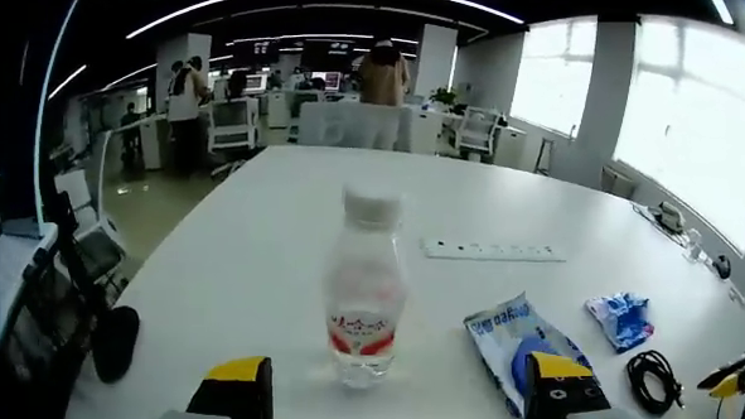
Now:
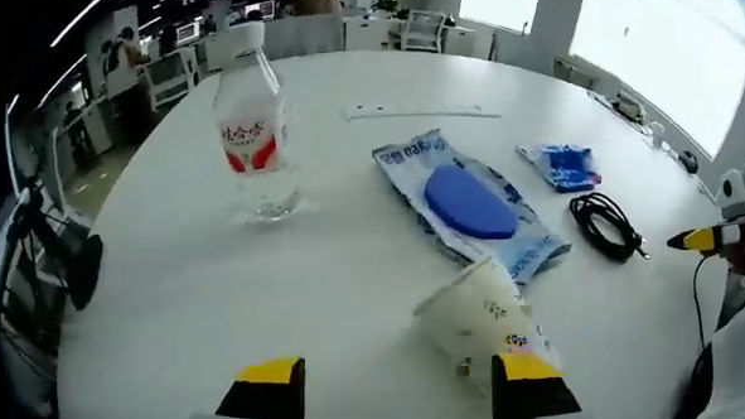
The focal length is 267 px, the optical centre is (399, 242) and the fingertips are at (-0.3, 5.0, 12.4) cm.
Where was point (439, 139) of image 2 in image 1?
[524, 304]
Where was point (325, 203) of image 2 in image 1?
[414, 372]
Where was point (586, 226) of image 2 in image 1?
[639, 388]
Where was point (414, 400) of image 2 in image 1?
out of view
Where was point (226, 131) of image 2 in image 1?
[339, 318]
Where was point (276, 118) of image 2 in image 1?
[400, 316]
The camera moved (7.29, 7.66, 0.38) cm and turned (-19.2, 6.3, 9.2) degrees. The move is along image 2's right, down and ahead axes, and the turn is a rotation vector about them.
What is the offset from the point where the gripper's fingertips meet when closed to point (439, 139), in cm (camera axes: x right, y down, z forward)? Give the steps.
Match in image 1: (524, 304)
Lens distortion: too large to triangulate
Estimated depth: about 31.3 cm
Right of the camera: about 5.0 cm
Down from the camera: about -12.8 cm
From the fingertips = (right, down, depth) - fingertips = (5.0, -12.8, 31.3) - (-0.3, 5.0, 12.4) = (5.3, -17.8, 18.9) cm
Between the fingers? no
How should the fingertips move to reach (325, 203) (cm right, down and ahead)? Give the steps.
Match in image 1: (414, 372)
Lens distortion: too large to triangulate
Estimated depth: about 25.4 cm
Right of the camera: about -7.2 cm
Down from the camera: about -3.8 cm
From the fingertips = (right, down, depth) - fingertips = (-7.2, -3.8, 25.4) - (-0.3, 5.0, 12.4) = (-6.9, -8.8, 13.0) cm
Between the fingers? no
